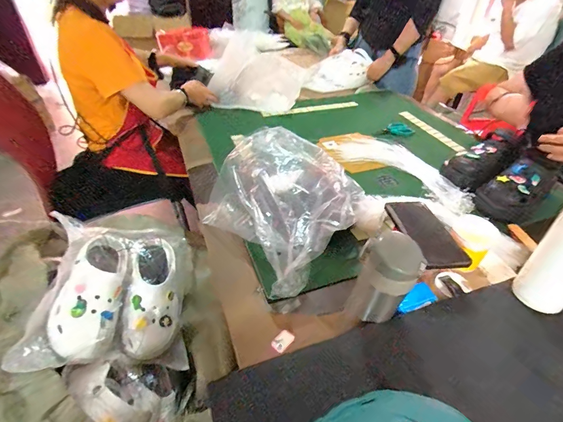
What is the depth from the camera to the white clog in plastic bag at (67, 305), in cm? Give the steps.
Edge pixels: (115, 234), (36, 371)
Real span across the line of sight ≈ 30.8 cm
Span in pixels = √((115 − 36)² + (371 − 234)²) = 158 px
Focal length ≈ 320 px
Distance from the camera = focal length × real span ÷ span in pixels = 320 × 30.8 ÷ 158 = 62.4 cm
